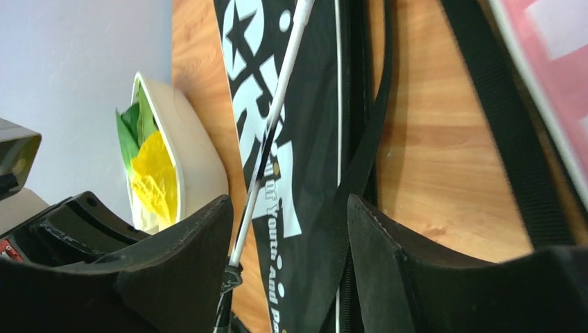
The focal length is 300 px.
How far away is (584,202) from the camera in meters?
0.122

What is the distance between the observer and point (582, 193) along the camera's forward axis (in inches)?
4.79

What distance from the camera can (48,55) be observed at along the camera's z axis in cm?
55.0

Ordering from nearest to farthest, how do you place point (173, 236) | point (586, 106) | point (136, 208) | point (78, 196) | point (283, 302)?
point (173, 236), point (586, 106), point (78, 196), point (283, 302), point (136, 208)

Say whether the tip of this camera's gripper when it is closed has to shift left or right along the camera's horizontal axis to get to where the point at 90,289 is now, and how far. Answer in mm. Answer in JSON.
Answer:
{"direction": "left", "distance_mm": 26}

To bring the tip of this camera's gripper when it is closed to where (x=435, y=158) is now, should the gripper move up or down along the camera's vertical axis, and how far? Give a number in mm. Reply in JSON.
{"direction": "up", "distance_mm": 22}

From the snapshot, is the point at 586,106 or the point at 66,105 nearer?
the point at 586,106

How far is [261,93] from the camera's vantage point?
303 mm

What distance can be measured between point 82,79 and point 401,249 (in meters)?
0.701

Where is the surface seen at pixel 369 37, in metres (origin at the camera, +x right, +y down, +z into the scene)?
(0.058, -0.094, 0.219)

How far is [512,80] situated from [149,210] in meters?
0.399

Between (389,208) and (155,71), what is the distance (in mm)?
629

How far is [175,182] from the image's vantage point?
1.155 ft

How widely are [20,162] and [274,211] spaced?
0.192 metres

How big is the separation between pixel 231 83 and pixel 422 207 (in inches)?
10.25

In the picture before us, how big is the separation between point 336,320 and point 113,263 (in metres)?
0.181

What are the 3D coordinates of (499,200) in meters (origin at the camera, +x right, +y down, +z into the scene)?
(0.112, 0.019, 0.159)

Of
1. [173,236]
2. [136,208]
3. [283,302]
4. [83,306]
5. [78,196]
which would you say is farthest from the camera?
[136,208]

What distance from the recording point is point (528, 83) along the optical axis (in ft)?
0.444

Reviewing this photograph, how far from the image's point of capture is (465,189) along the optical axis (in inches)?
6.77

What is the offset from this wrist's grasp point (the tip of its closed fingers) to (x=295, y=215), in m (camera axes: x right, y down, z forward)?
(0.010, 0.025, 0.102)

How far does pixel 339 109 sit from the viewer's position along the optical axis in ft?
0.715

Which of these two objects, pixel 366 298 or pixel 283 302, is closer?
pixel 366 298

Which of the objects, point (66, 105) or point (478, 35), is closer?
point (478, 35)

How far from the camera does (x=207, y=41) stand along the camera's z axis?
47.3 centimetres

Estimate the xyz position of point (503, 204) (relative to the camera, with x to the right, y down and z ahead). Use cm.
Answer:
(11.3, 2.1, 15.7)

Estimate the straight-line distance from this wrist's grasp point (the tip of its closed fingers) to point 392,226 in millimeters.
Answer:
64
